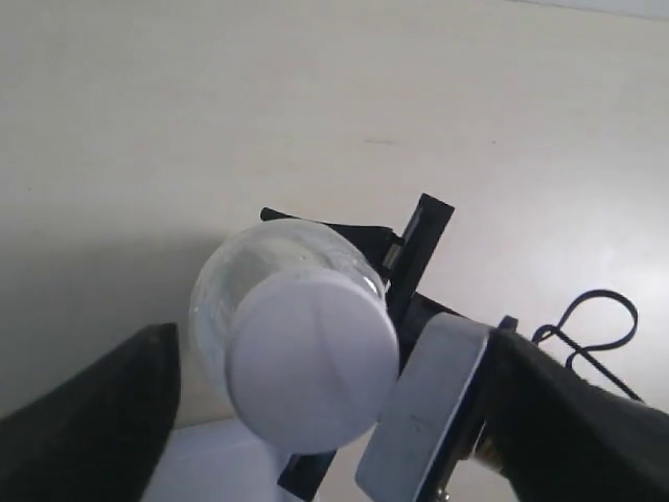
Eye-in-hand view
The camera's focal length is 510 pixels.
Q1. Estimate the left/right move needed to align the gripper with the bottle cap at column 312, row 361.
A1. From here, 0.6 cm left.

